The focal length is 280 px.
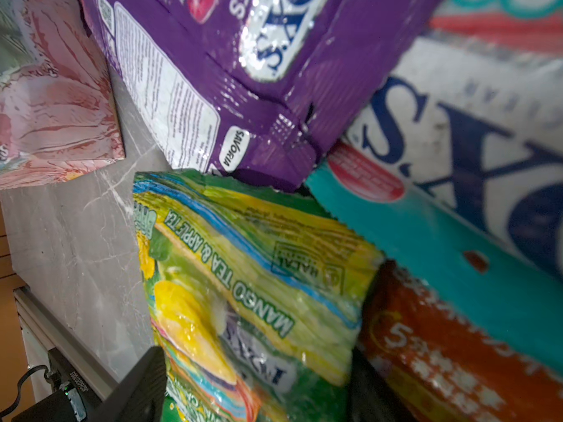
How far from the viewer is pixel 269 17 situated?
71 millimetres

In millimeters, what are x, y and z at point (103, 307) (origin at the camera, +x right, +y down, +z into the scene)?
(-167, 84, 250)

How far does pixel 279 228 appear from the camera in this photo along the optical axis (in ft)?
0.28

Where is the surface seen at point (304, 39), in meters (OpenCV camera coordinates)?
(0.005, -0.041, 0.072)

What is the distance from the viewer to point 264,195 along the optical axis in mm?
95

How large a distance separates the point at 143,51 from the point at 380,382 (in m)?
0.13

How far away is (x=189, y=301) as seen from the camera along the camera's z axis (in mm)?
93

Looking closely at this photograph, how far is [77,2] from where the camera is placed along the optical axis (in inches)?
5.94

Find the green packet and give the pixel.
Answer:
(250,287)

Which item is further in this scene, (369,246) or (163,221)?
(163,221)

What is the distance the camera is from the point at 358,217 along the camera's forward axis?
8.0cm

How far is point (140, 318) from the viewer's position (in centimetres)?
21.3

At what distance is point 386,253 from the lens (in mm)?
74

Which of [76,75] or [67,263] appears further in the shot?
[67,263]

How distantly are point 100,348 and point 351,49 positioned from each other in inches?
13.17

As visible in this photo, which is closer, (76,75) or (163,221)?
(163,221)
